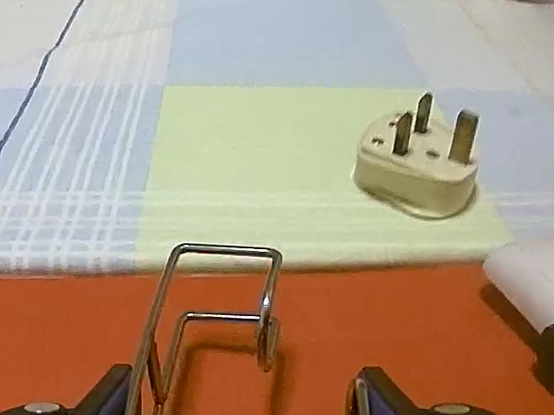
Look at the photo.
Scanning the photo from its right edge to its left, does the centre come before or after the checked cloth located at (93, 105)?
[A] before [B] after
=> [A]
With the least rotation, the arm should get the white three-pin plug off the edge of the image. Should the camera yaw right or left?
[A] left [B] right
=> [A]
